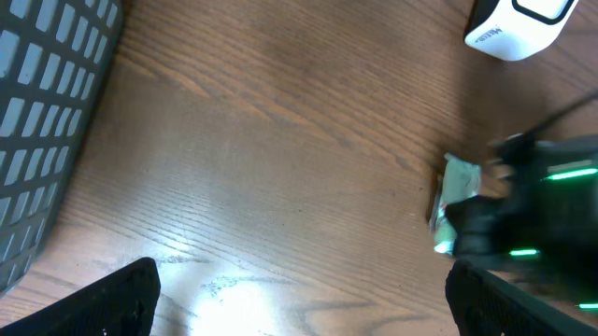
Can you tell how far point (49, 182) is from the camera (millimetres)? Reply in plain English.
I'd estimate 281 mm.
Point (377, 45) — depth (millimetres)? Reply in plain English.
About 381 mm from the camera.
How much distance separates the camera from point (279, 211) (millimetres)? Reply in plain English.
Its depth is about 373 mm.
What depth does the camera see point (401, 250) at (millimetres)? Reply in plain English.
It's 407 mm away.
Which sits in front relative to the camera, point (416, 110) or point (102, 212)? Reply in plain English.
Point (102, 212) is nearer.
